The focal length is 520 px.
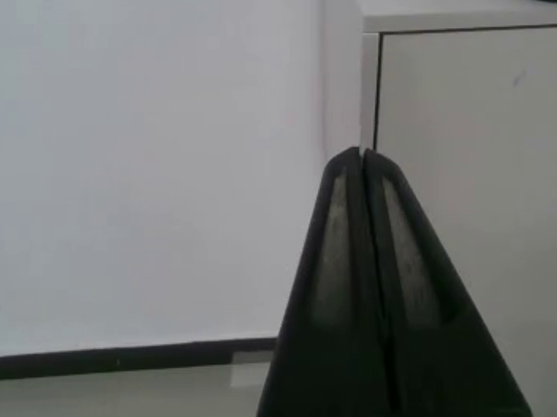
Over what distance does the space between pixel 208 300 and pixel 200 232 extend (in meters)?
0.12

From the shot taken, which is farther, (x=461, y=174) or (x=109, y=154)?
(x=109, y=154)

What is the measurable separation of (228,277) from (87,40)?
1.050ft

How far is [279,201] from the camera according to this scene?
567 millimetres

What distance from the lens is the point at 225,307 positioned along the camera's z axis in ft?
2.25

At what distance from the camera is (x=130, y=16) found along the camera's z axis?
43.8 centimetres

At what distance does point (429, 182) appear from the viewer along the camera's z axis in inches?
10.65

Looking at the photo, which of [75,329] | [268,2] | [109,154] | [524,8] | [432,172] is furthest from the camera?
[75,329]

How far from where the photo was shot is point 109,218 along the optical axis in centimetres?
57.9

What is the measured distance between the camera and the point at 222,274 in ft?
2.11

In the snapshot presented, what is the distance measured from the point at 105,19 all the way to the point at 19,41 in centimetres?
7.7

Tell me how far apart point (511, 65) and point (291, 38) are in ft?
0.83

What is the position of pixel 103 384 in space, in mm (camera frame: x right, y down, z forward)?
(-244, 248, 751)

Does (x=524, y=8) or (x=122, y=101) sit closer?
(x=524, y=8)

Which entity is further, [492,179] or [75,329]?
[75,329]

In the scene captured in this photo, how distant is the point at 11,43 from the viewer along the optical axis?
17.74 inches

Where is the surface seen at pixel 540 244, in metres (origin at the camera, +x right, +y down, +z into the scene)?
(0.164, 0.023, 0.311)

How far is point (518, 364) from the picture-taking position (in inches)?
16.08

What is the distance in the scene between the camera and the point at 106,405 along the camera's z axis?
73.0 centimetres

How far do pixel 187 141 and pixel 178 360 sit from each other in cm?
37.1

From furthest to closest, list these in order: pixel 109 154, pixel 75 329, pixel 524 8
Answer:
pixel 75 329 > pixel 109 154 > pixel 524 8

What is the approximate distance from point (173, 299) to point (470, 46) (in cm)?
53.4

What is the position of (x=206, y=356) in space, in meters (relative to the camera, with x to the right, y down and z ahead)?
(-0.101, 0.210, 0.747)
